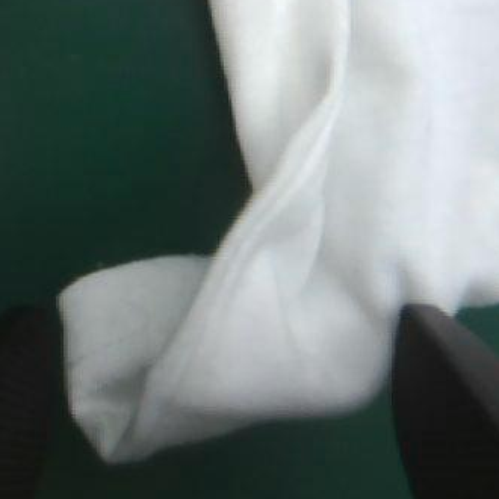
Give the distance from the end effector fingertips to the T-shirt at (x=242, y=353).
5 mm
